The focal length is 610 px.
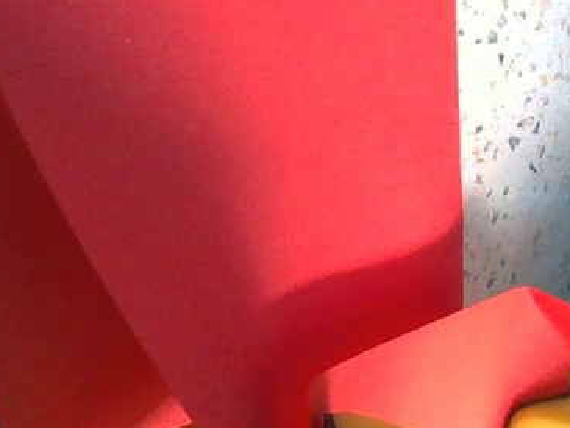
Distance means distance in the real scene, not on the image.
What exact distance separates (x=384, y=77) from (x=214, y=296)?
0.052m

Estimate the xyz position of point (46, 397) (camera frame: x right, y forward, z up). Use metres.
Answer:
(-0.034, 0.085, -0.026)

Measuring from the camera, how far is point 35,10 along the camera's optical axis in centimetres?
7.5

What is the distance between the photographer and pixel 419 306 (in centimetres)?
13.1

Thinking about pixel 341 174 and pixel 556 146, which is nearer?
pixel 341 174

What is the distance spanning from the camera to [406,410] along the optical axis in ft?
0.335

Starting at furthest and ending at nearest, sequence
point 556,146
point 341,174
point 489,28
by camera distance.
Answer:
1. point 556,146
2. point 489,28
3. point 341,174

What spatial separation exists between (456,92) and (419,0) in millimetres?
22

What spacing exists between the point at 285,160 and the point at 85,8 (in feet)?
0.130

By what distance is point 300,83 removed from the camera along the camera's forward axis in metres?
0.103

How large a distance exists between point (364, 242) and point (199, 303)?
39mm

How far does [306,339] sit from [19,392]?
4.7 centimetres

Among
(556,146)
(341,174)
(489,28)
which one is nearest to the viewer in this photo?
(341,174)

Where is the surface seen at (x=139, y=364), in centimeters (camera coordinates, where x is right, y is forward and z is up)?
(-2.2, 9.1, -2.3)

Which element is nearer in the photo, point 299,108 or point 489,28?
point 299,108

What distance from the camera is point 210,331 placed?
0.300 ft

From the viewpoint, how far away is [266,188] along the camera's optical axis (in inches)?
3.97

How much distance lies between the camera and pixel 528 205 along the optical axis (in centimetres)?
15.5

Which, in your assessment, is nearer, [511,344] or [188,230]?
[188,230]

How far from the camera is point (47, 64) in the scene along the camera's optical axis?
0.077 meters

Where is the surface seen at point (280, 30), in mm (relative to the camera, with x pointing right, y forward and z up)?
(-1, 98, 30)

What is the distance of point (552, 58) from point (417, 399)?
0.308 ft

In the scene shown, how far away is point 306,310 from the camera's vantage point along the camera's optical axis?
109 millimetres
